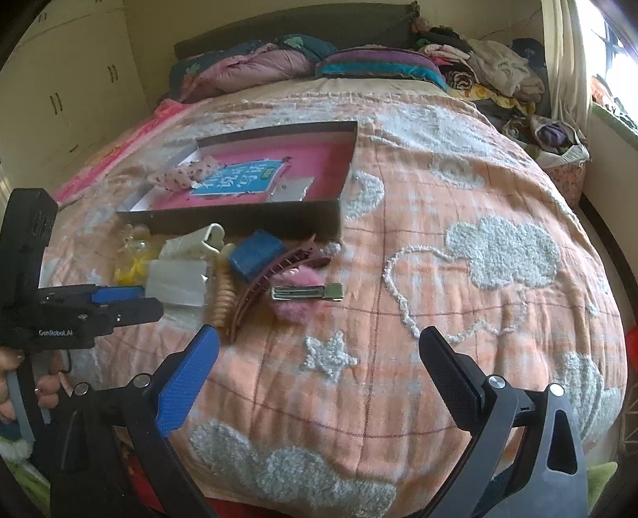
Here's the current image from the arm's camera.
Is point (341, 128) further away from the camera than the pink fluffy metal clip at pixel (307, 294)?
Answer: Yes
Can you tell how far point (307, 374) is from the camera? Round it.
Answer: ~15 cm
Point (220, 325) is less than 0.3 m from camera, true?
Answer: Yes
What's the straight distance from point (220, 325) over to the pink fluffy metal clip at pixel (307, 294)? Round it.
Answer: ~7 cm
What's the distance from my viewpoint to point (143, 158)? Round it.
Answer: ~52 cm
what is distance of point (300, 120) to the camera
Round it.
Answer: ~48 cm
